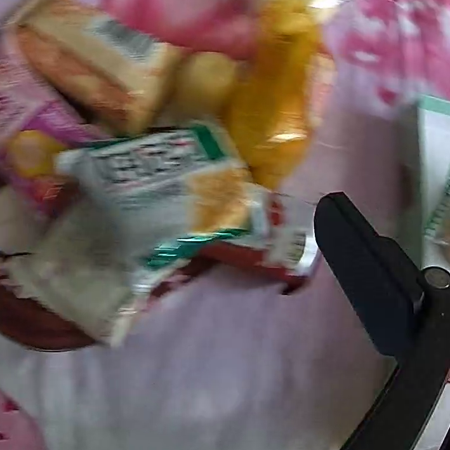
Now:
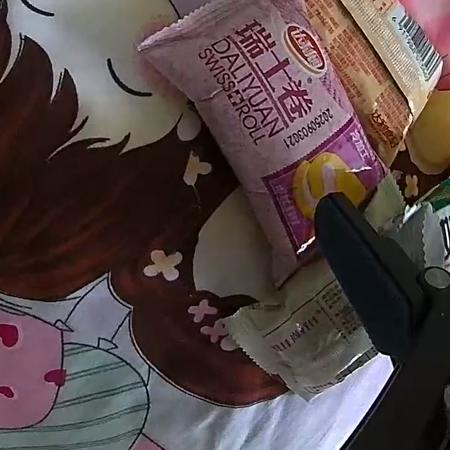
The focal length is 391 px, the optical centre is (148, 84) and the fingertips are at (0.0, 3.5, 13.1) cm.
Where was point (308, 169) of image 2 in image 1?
[16, 144]
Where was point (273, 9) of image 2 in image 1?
out of view
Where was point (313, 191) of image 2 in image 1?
[28, 159]
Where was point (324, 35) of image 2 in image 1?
[42, 61]
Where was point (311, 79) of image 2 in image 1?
[7, 89]
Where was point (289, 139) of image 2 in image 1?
out of view
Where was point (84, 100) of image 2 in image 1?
out of view
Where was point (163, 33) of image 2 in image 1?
out of view
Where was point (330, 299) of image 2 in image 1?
[73, 240]
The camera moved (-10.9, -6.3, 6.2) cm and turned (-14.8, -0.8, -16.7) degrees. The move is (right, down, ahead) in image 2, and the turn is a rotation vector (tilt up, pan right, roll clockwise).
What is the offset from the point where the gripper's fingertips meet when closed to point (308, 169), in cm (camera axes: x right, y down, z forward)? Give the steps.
Same point in image 1: (16, 144)
Lens distortion: large, but it mostly cancels out here
With the camera's turn undone = (16, 144) rotated by (14.8, 0.8, 16.7) degrees = (24, 4)
Disparity in x = 24 − 308 = -284 px
Pixels from centre = 24 − 148 = -124 px
Depth = (focal length × move right − pixels from centre × move ahead) ÷ disparity = (391 × (-10.9) − (-124) × 6.2) ÷ (-284) = (-4261.9 − (-768.8)) ÷ (-284) = -3493.1 ÷ (-284) = 12.3 cm
Right of the camera ≈ 5.4 cm
Down from the camera ≈ 2.9 cm
From the fingertips = (right, down, depth) − fingertips = (5.4, 2.9, 12.3) − (0.0, 3.5, 13.1) = (5.4, -0.6, -0.8) cm
Would the fingertips close on that exact spot? no
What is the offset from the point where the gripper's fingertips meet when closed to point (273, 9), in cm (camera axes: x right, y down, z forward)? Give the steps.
Same point in image 1: out of view, so can't triangulate
Depth by eye ≈ 12.3 cm
Right of the camera ≈ 4.1 cm
Down from the camera ≈ -2.5 cm
From the fingertips = (right, down, depth) − fingertips = (4.1, -2.5, 12.3) − (0.0, 3.5, 13.1) = (4.1, -6.0, -0.8) cm
Would the fingertips close on that exact spot? no
